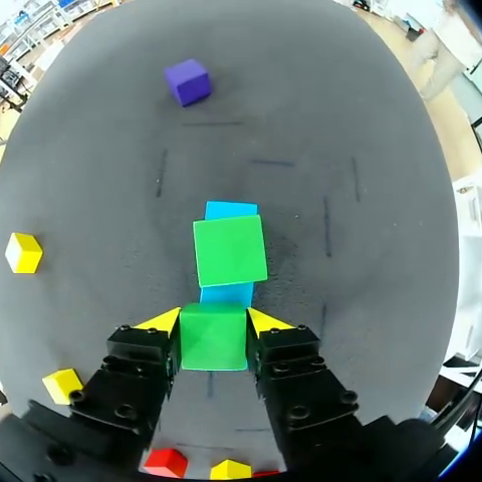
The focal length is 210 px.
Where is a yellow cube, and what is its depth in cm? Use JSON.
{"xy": [66, 376], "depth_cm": 12.7}
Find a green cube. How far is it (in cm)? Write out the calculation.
Pixel: (229, 243)
Opposite edges: (196, 254), (263, 247)
Size in the image = √((263 − 196)² + (254 − 247)²) = 67 px
True size ≈ 3.0 cm
Distance from the camera = focal length × true size ÷ size in the image = 210 × 3.0 ÷ 67 = 9.4 cm
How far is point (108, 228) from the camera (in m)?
0.158
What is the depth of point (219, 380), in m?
0.135
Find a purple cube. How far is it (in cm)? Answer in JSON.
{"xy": [187, 77], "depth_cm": 14.2}
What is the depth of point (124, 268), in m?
0.152
